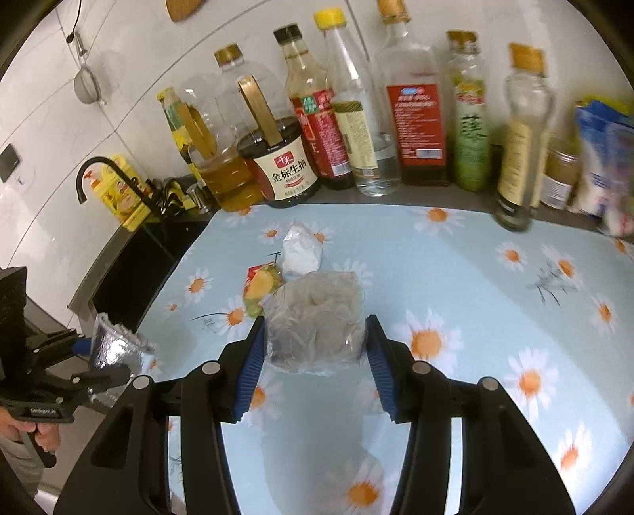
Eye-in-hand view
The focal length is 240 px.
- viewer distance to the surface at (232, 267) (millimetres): 325
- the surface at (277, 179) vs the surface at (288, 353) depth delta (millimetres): 227
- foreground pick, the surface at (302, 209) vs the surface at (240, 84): surface at (240, 84)
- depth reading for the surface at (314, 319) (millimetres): 96
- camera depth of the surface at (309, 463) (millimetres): 147
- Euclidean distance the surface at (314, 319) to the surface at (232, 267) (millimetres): 256
